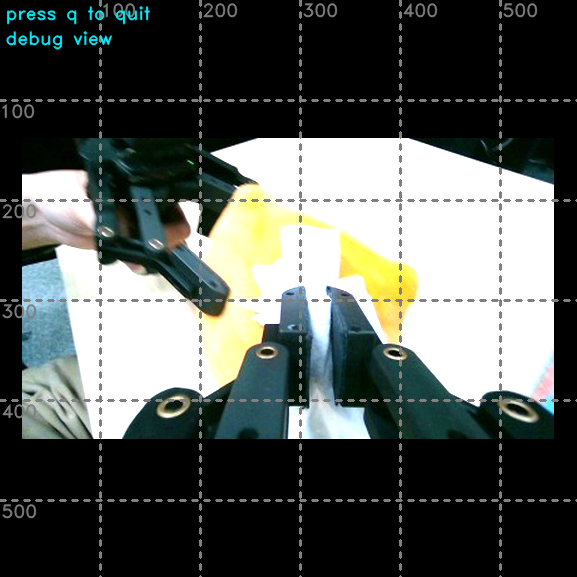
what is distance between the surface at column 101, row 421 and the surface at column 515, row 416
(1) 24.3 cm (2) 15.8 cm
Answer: (1) 24.3 cm
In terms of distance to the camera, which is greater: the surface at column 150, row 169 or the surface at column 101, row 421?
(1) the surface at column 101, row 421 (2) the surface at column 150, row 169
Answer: (1) the surface at column 101, row 421
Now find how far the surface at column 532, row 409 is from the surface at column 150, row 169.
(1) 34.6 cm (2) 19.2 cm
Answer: (2) 19.2 cm
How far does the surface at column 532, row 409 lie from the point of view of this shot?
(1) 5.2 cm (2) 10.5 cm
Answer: (1) 5.2 cm
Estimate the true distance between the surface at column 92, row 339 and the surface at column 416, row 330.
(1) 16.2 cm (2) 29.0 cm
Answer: (2) 29.0 cm
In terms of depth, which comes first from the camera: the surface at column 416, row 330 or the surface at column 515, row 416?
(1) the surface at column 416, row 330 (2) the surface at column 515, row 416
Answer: (2) the surface at column 515, row 416
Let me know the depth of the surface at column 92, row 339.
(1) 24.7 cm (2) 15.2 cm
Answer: (1) 24.7 cm
